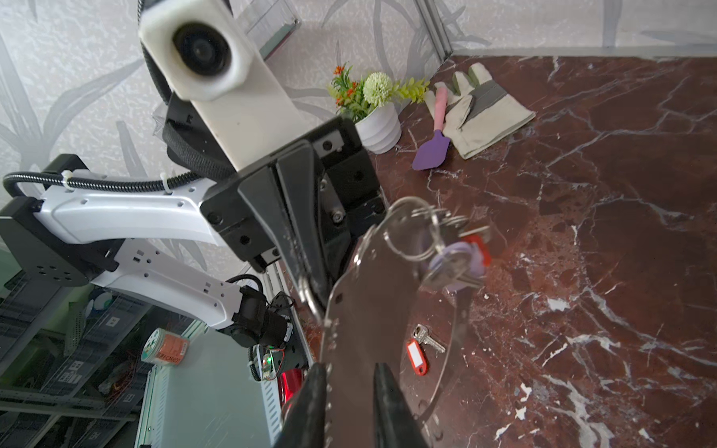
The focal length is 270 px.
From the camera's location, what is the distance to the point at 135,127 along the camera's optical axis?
0.560m

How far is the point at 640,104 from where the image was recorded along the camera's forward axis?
0.398 meters

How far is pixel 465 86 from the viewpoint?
0.618 metres

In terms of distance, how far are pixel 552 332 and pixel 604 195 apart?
183mm

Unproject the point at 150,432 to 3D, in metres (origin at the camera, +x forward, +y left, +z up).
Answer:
(0.675, 0.537, -0.504)

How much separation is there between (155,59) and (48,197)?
0.276 m

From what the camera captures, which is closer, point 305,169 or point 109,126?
point 305,169

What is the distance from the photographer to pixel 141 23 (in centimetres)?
9.5

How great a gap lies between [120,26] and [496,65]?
2.515 feet

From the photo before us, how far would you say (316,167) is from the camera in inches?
5.47

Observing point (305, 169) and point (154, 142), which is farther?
point (154, 142)

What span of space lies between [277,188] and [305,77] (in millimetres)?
640

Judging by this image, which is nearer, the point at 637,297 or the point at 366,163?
the point at 366,163

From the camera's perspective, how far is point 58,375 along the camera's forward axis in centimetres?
182.8

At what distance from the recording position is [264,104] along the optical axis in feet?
0.464

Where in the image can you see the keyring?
(417, 358)

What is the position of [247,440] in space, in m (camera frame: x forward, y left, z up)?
(0.493, 0.206, -0.374)

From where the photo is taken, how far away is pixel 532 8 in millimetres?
539
